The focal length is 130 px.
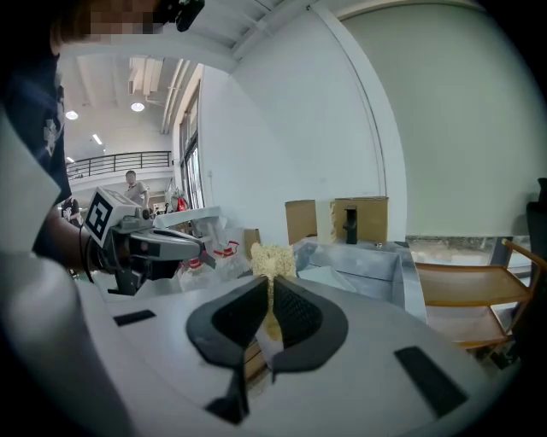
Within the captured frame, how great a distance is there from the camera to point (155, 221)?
82.8cm

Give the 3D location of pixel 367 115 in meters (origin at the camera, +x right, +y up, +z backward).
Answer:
(0.469, 0.493, -0.464)

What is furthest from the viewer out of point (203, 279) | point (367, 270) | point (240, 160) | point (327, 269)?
point (240, 160)

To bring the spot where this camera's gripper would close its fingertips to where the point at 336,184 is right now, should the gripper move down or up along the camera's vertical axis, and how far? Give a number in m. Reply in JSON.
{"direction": "up", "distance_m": 0.213}

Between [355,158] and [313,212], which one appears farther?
[313,212]

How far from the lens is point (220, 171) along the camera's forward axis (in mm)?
1519

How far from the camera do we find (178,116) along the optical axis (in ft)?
11.643

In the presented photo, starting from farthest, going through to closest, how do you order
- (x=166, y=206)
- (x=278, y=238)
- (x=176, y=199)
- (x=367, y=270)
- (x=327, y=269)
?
(x=166, y=206) → (x=176, y=199) → (x=278, y=238) → (x=327, y=269) → (x=367, y=270)

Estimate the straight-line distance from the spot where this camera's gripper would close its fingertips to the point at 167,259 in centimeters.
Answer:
14.1

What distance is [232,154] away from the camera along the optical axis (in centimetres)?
128.0

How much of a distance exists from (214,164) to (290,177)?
1.296m

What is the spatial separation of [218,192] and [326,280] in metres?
1.628

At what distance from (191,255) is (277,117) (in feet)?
3.397

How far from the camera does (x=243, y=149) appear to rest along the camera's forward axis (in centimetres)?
114.7

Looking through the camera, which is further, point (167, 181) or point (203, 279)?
point (167, 181)

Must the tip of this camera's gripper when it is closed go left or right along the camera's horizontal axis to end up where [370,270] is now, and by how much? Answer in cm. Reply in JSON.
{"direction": "right", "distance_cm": 41.9}

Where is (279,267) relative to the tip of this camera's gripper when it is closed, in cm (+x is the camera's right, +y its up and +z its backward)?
(1.3, 0.2, -1.0)

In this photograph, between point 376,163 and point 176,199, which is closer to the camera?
point 376,163

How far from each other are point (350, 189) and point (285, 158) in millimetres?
474

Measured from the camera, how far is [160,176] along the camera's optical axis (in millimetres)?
4246

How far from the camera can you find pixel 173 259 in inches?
5.68

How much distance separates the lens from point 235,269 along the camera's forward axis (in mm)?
853

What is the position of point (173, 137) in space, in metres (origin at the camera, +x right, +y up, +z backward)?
(-4.028, 3.084, -3.984)

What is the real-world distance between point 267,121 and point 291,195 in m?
0.634

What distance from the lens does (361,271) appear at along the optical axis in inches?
18.53

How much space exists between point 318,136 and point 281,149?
281 mm

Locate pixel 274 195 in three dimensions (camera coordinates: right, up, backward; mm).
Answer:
(10, 144, -973)
